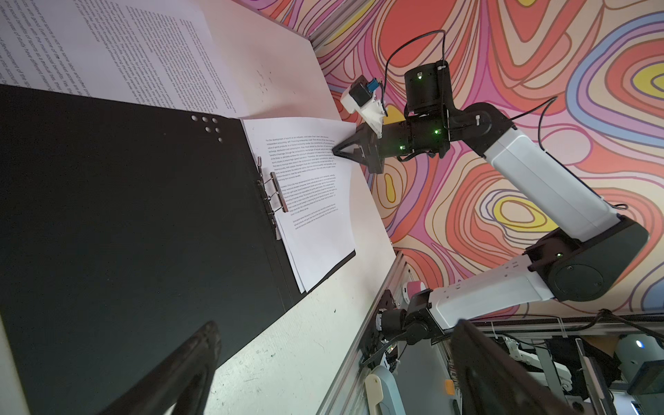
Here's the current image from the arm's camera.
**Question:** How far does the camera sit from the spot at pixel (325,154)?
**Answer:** I'd estimate 54.5 cm.

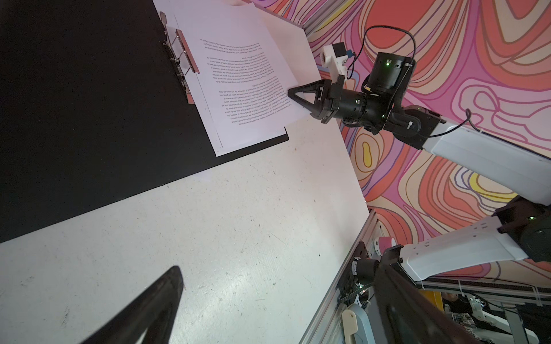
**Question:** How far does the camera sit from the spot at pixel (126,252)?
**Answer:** I'd estimate 21.9 cm.

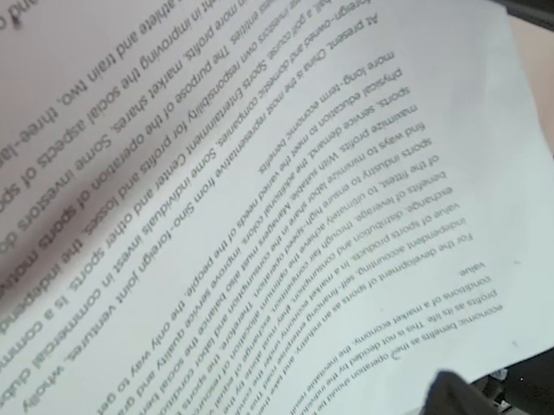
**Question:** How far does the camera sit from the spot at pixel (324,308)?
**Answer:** I'd estimate 20.2 cm.

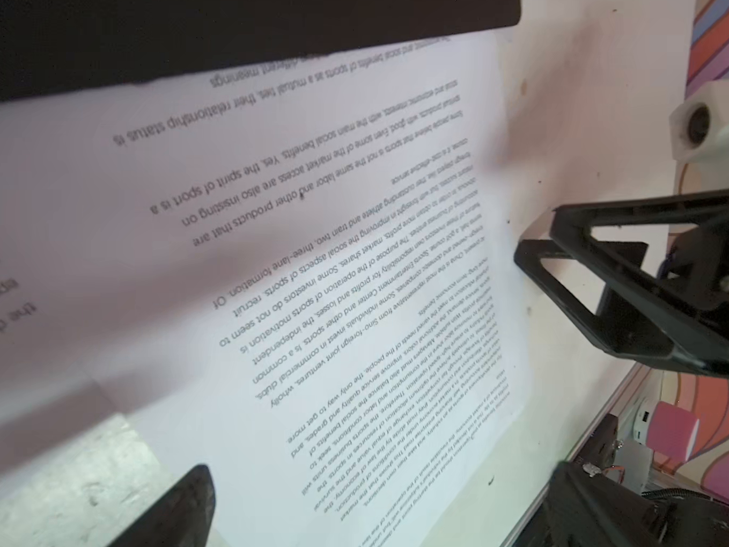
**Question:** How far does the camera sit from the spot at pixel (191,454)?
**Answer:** I'd estimate 12.6 cm.

